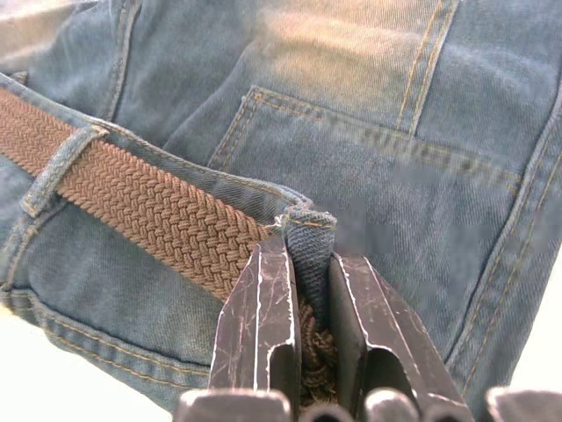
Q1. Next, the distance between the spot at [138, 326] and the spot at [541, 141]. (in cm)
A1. about 18.8 cm

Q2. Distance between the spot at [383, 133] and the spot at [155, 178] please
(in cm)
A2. about 10.3 cm

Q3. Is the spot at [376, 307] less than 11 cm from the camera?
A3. yes

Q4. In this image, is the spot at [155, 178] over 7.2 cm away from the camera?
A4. yes

